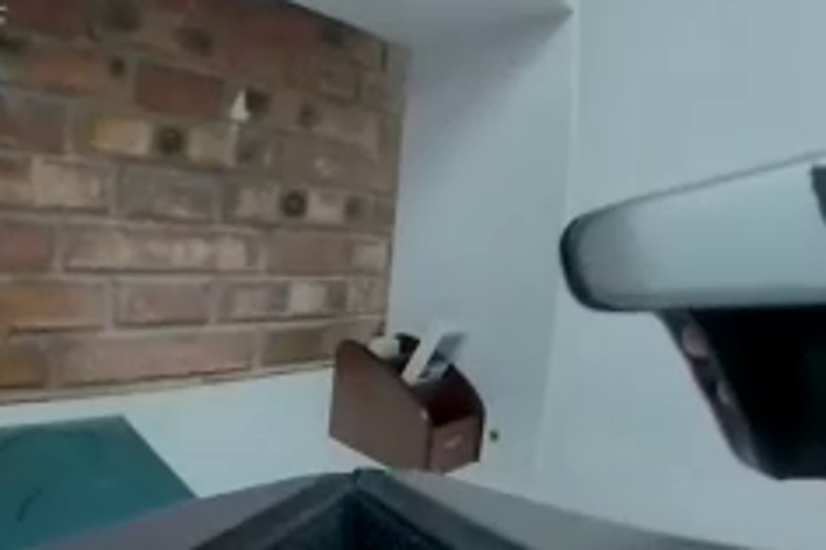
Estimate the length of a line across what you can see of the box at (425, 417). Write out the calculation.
Physical size ≈ 17.3 cm
Opposite edges: (334, 396), (481, 430)
Size in the image = √((481 − 334)² + (430 − 396)²) = 151 px
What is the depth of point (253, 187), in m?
0.630
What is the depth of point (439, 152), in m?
0.654
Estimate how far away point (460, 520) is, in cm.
8.5
